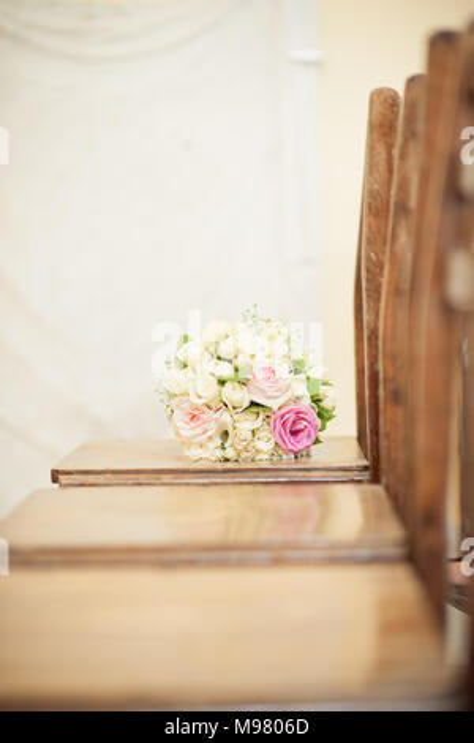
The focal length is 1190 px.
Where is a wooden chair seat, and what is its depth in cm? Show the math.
Pixel: (190, 471)
Edge pixels: (54, 468), (367, 465)
Apparent size = √((367 − 54)² + (468 − 465)²) = 313 px
Real size ≈ 38.9 cm
Distance = focal length × real size ÷ apparent size = 1190 × 38.9 ÷ 313 = 147.9 cm
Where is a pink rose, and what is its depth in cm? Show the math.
Pixel: (294, 427)
Edge pixels: (289, 451), (300, 405)
Apparent size = √((300 − 289)² + (451 − 405)²) = 47 px
Real size ≈ 6.0 cm
Distance = focal length × real size ÷ apparent size = 1190 × 6.0 ÷ 47 = 151.9 cm
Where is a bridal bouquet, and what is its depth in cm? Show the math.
Pixel: (245, 392)
Edge pixels: (163, 375), (334, 411)
Apparent size = √((334 − 163)² + (411 − 375)²) = 175 px
Real size ≈ 22.5 cm
Distance = focal length × real size ÷ apparent size = 1190 × 22.5 ÷ 175 = 153.0 cm
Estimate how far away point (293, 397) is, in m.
1.552
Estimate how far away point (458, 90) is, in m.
0.930
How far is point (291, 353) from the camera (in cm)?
158.1
